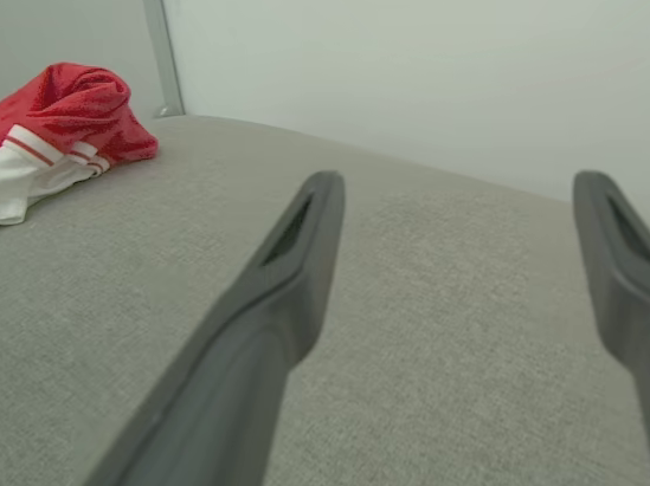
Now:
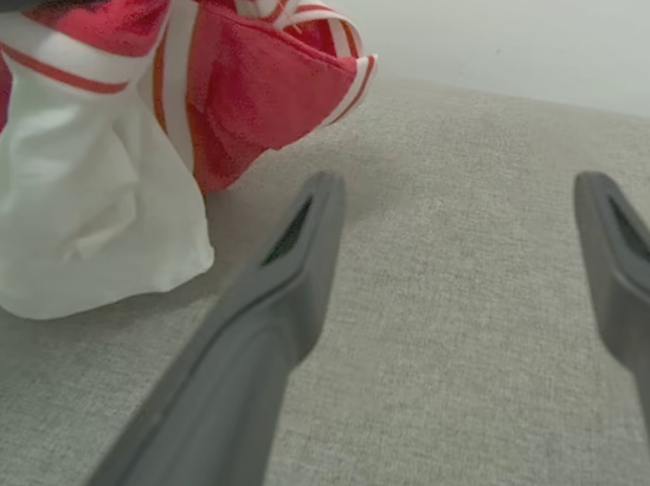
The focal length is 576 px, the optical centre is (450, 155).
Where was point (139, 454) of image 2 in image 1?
on the gripper
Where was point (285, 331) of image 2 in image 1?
on the gripper
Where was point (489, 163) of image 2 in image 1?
out of view
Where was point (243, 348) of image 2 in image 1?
on the gripper
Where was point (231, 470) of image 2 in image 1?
on the gripper
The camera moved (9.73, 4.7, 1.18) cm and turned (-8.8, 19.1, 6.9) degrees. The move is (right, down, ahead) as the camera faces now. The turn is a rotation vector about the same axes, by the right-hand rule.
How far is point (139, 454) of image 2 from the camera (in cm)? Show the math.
Match in image 1: it moves with the camera, so can't triangulate
Estimated depth ~ 6.0 cm
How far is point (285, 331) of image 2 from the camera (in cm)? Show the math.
Match in image 1: it moves with the camera, so can't triangulate
Estimated depth ~ 8.1 cm
